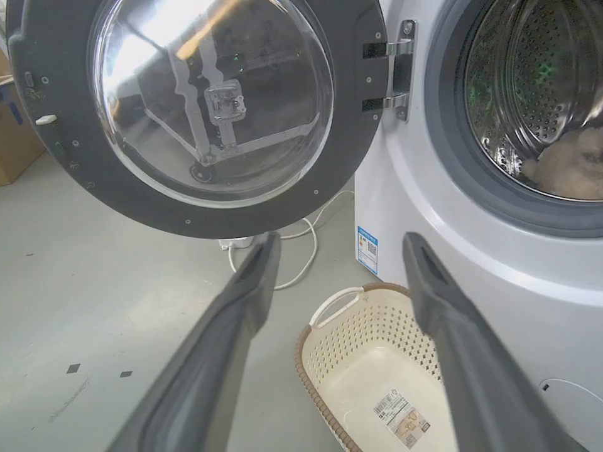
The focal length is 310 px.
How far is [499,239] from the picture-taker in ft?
1.361

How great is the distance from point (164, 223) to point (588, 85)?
810 mm

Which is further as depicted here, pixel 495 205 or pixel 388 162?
pixel 388 162

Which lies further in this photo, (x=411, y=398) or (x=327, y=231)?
(x=327, y=231)

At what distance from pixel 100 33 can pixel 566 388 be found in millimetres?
737

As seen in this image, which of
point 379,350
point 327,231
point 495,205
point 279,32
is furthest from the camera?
point 327,231

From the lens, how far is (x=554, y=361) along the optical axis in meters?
0.386

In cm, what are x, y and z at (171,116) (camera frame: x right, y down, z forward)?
(-14.9, -12.7, 36.7)

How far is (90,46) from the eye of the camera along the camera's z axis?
348 millimetres

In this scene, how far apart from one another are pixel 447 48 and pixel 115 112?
41.6 cm

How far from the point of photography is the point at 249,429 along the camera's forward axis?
0.524 metres

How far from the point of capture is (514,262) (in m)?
0.405

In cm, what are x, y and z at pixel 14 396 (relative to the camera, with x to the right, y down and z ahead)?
(-55.3, 32.9, 61.2)

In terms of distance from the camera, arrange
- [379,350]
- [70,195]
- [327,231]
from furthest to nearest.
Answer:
1. [70,195]
2. [327,231]
3. [379,350]

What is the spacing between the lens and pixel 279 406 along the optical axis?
1.790ft

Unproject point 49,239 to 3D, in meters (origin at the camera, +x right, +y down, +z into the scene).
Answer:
(-0.814, 0.044, 1.051)

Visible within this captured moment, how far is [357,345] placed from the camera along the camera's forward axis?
1.929 feet

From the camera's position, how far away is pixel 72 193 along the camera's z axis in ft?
4.330

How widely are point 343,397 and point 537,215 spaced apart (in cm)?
42.7

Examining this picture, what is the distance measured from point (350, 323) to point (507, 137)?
0.550 meters

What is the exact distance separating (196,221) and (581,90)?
76.3 centimetres

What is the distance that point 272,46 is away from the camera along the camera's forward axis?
0.330 meters

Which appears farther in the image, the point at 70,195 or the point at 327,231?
the point at 70,195
